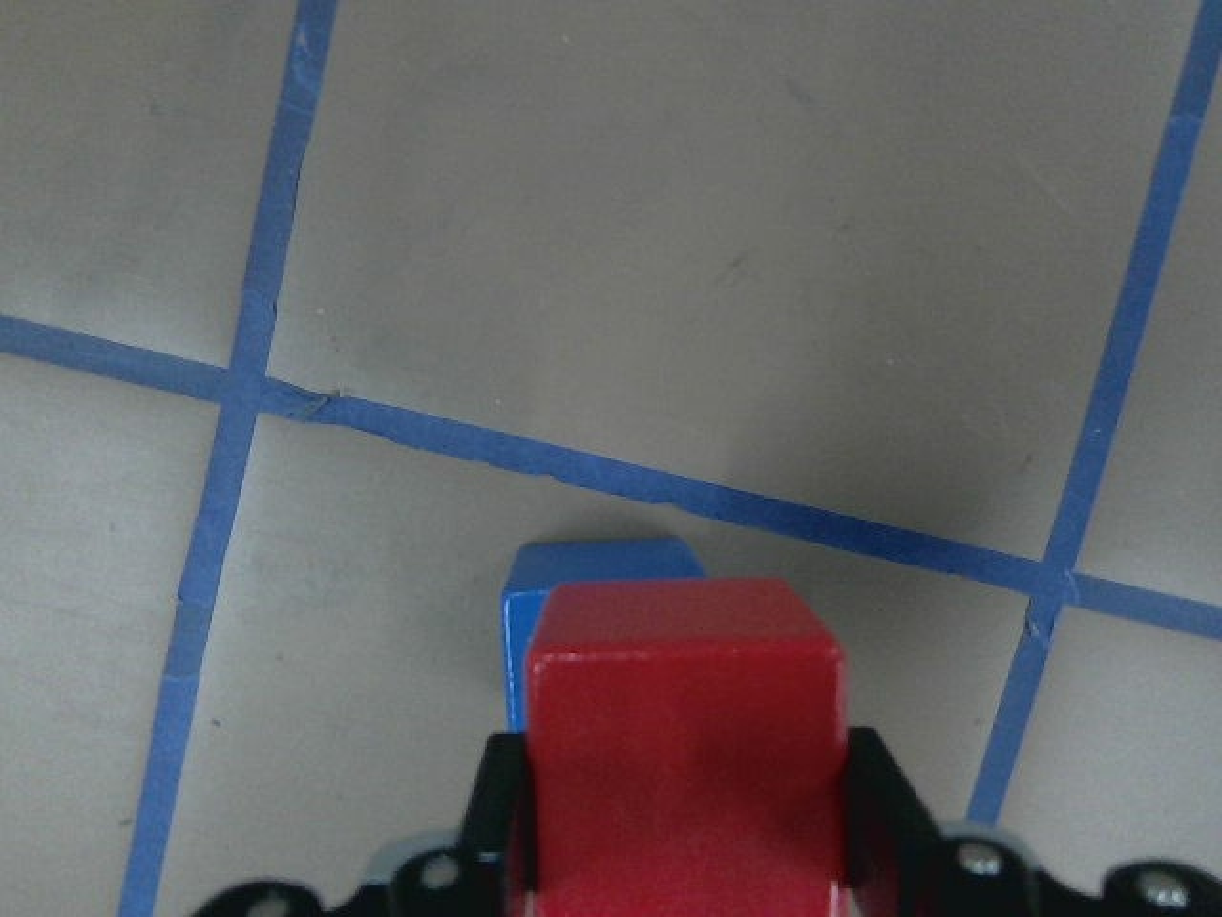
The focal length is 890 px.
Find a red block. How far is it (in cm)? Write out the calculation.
Pixel: (690, 734)
Opposite edges: (529, 747), (844, 747)
Span in pixels = 844 − 529 = 315 px
Actual span ≈ 5.0 cm
Distance = focal length × actual span / span in pixels = 890 × 5.0 / 315 = 14.1 cm
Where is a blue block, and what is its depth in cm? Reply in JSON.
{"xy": [659, 558], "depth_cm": 23.0}
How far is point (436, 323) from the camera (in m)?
0.243
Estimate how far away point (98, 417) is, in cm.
24.2
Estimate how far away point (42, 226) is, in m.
0.236
